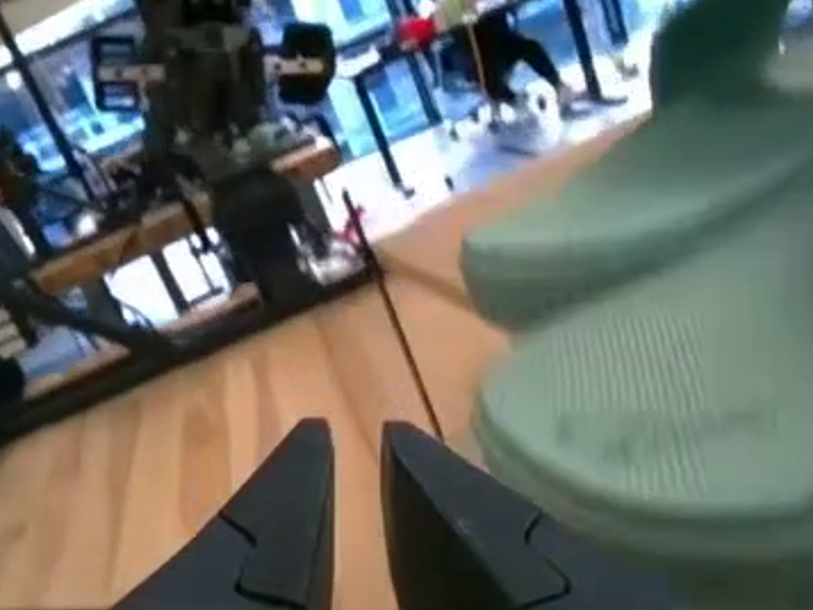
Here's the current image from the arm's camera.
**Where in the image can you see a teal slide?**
(713, 374)

